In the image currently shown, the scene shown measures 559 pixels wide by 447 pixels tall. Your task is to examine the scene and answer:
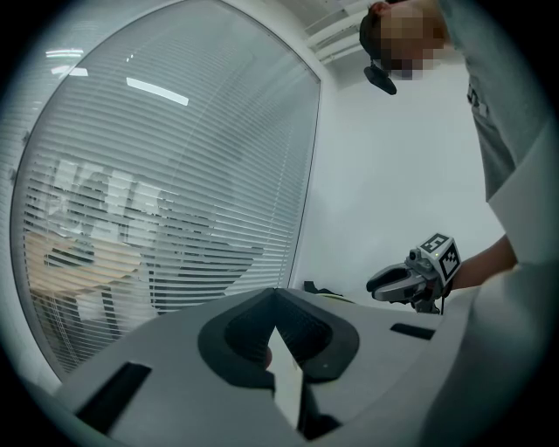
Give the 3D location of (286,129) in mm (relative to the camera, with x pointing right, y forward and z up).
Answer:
(30, 589, 481)

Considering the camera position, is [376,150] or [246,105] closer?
[246,105]

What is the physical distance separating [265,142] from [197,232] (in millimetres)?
448

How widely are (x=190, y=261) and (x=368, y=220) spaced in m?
0.771

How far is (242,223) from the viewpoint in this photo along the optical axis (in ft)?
1.594

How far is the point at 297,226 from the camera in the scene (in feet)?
2.344

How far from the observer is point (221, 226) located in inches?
16.91

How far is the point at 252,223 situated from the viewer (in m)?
0.518

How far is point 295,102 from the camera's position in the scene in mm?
617

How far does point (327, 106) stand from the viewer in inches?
30.93

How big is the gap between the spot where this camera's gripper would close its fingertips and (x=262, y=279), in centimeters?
50.7

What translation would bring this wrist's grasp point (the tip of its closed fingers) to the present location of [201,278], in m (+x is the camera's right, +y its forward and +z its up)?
(-0.270, 0.273, -0.128)

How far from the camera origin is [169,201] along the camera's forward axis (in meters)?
0.309

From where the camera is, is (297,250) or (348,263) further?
(297,250)

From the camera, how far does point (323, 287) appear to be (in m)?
0.649

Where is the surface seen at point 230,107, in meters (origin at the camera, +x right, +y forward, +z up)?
(-0.189, 0.385, 0.439)

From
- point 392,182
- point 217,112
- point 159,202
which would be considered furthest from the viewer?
point 392,182

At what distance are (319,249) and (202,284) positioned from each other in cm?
57.2

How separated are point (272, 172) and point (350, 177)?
43.7cm

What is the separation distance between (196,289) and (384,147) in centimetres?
111.5

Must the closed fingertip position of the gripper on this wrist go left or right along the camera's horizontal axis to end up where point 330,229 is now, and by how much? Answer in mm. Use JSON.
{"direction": "right", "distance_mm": 263}

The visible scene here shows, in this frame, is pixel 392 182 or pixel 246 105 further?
pixel 392 182

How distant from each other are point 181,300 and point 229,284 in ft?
0.580

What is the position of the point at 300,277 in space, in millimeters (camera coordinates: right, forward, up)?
(119, 720, -308)

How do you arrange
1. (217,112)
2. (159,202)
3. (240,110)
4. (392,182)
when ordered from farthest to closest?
(392,182)
(240,110)
(217,112)
(159,202)

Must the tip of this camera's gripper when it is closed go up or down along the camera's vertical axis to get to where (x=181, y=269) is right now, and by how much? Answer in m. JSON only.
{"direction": "down", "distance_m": 0.088}

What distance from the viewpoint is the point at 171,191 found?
1.020 feet
